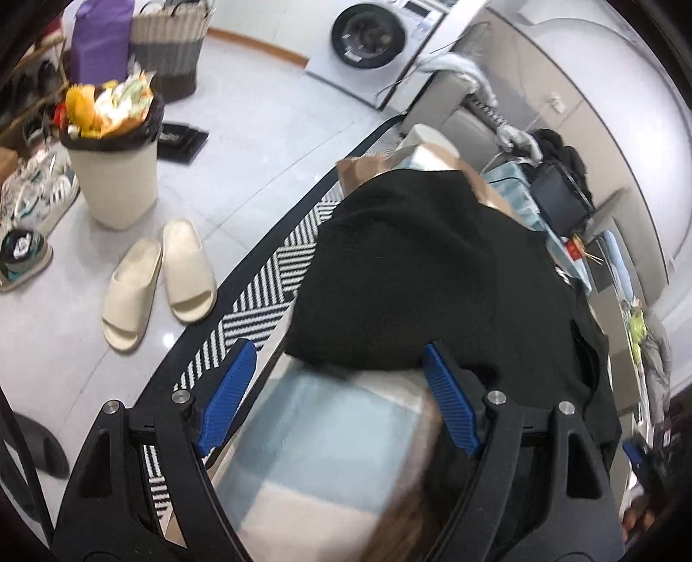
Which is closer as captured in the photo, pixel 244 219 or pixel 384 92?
pixel 244 219

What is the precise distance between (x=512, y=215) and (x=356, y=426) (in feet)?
1.453

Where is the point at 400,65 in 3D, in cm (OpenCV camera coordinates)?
(44.4, -143.1, 138.7)

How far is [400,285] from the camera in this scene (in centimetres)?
18.3

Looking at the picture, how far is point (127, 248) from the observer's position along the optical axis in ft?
2.155

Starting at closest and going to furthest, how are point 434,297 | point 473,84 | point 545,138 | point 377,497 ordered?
point 377,497
point 434,297
point 473,84
point 545,138

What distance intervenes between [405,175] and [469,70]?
1515 millimetres

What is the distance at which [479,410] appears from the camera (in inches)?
2.58

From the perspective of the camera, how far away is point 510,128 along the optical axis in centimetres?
122.8

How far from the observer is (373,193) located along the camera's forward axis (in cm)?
24.8

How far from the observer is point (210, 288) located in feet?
2.192

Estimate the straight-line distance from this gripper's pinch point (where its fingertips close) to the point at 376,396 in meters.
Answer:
0.041

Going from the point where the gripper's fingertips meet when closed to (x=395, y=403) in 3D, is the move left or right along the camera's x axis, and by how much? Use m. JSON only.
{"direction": "right", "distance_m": 0.035}

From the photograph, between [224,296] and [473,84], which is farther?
[473,84]

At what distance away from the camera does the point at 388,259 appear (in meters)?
0.195

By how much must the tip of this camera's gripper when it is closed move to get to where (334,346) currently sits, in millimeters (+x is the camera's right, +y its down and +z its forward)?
(0, 3, 9)

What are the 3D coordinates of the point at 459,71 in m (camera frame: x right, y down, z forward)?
(0.708, -1.161, 1.079)

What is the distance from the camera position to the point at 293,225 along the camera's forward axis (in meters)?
0.923

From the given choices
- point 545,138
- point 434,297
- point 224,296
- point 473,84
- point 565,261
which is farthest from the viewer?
point 545,138

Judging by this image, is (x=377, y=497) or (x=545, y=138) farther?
(x=545, y=138)

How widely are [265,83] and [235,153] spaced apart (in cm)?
89.9

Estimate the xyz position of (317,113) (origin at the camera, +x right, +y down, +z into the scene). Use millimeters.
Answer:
(-114, -1013, 1467)

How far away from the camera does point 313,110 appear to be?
147.0 centimetres

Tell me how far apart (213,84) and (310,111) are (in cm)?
67.7

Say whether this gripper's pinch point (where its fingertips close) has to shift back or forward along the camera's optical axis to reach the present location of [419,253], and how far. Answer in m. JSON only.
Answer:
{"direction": "forward", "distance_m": 0.074}

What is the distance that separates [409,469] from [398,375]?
0.060 m

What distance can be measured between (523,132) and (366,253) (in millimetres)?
1814
